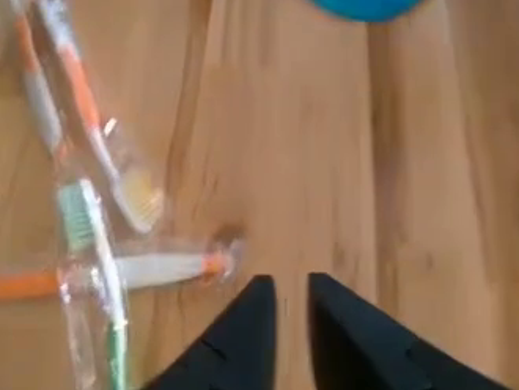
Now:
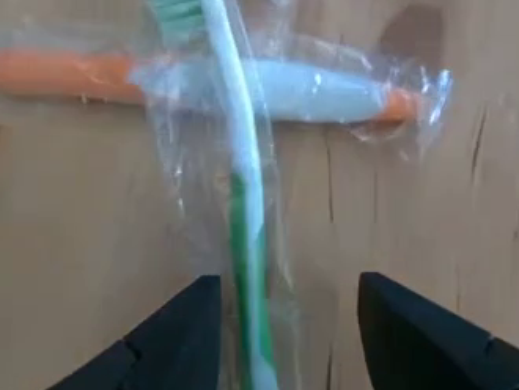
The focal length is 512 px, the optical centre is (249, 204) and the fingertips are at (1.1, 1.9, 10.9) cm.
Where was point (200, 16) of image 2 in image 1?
[91, 237]
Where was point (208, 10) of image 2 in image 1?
[95, 233]
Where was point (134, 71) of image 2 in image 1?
[63, 279]
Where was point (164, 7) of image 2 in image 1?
[72, 234]
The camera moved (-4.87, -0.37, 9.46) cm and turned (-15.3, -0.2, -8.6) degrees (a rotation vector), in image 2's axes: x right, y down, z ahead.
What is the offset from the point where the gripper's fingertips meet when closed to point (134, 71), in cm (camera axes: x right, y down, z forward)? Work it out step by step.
Match in image 1: (63, 279)
Lens distortion: small
With the camera's turn undone = (63, 279) rotated by (15.3, 0.2, 8.6) degrees = (65, 113)
Parallax in x = 65 - 134 = -69 px
Pixels from centre = 65 - 249 = -184 px
Depth = (focal length * move right - pixels from centre * move ahead) / parallax = (512 * (-4.87) - (-184) * 9.46) / (-69) = (-2493.44 - (-1740.64)) / (-69) = -752.8 / (-69) = 10.9 cm
Right of the camera = (x - centre x) * depth / focal length = (134 - 249) * 10.9 / 512 = -2.4 cm
Down from the camera = (y - centre y) * depth / focal length = (71 - 204) * 10.9 / 512 = -2.8 cm
Offset = (right, down, depth) - fingertips = (-2.4, -2.8, 10.9) - (1.1, 1.9, 10.9) = (-3.5, -4.7, 0.0) cm
Between the fingers? no
